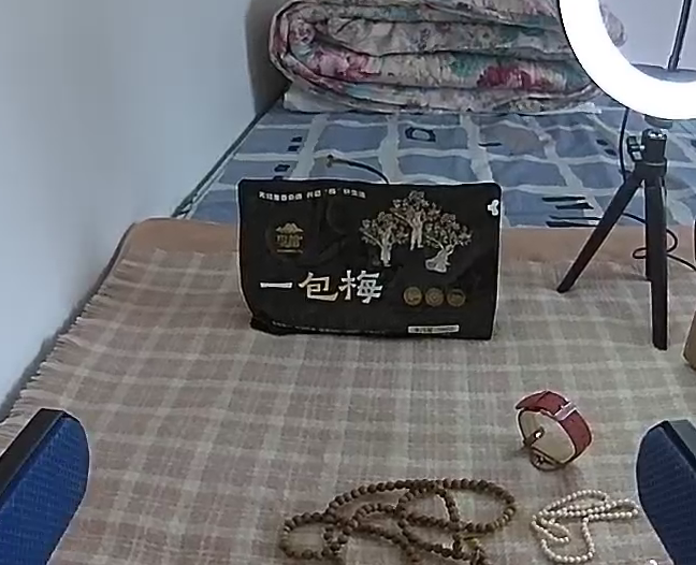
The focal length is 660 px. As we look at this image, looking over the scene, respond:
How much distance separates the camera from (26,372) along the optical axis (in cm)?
58.5

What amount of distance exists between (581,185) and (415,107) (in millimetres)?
482

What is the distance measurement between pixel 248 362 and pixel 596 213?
566 millimetres

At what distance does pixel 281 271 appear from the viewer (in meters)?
0.615

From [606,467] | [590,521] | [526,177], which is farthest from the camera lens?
[526,177]

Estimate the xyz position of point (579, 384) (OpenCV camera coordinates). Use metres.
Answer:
(0.201, 0.091, 0.551)

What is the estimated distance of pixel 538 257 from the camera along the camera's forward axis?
0.761 m

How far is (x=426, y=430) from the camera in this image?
0.513 metres

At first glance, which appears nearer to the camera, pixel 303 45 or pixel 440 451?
pixel 440 451

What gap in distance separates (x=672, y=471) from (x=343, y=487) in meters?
0.385

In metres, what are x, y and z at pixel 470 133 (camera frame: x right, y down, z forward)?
(0.236, -0.284, 1.234)

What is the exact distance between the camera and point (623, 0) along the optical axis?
65.04 inches

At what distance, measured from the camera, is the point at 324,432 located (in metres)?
0.513

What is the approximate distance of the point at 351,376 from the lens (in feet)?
1.894

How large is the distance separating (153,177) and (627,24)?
146.6 centimetres

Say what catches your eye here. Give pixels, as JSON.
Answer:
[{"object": "red leather watch", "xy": [554, 430]}, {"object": "small white pearl strand", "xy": [576, 518]}]

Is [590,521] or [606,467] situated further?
[606,467]

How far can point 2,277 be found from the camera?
0.543 meters
